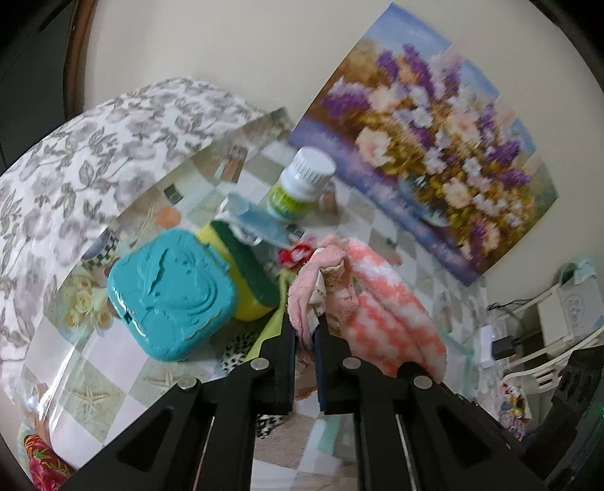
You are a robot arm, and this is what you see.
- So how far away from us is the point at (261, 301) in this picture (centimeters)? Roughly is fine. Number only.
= 18
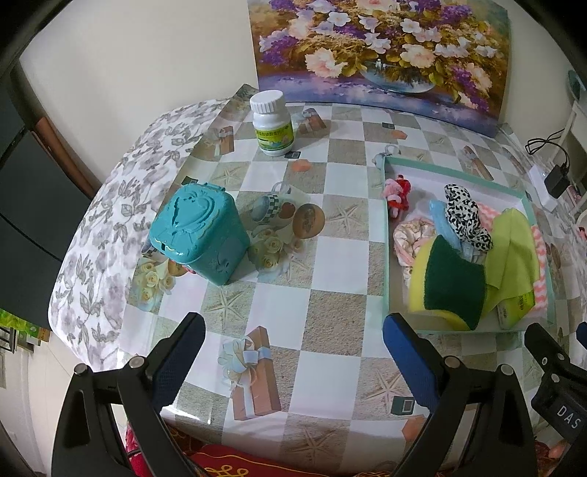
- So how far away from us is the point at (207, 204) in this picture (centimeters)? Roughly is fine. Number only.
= 19
